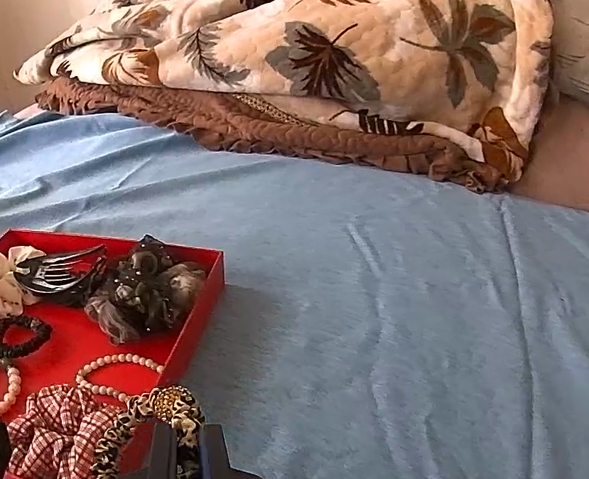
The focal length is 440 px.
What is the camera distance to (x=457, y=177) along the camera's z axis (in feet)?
1.896

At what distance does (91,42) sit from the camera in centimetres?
68.5

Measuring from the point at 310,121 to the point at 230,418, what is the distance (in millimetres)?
428

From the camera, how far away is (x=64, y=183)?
53.4 centimetres

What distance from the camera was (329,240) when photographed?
43.9cm

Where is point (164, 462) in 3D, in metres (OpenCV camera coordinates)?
(-0.029, 0.052, 0.088)

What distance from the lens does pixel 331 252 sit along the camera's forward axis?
0.423 meters

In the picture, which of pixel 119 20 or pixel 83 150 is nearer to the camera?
pixel 83 150

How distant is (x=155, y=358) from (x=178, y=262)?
92mm

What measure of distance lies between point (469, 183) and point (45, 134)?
0.656 m

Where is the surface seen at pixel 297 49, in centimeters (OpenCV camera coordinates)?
(1.6, -24.2, 52.2)

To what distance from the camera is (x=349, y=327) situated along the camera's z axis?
1.130 ft

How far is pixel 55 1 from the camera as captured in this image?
897 mm

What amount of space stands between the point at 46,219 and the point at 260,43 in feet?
1.157

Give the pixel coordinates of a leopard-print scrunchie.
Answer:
(145, 436)

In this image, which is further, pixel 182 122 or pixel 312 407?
pixel 182 122

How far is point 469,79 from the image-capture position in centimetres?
51.0

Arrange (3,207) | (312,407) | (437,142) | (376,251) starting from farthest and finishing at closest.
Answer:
(437,142) → (3,207) → (376,251) → (312,407)
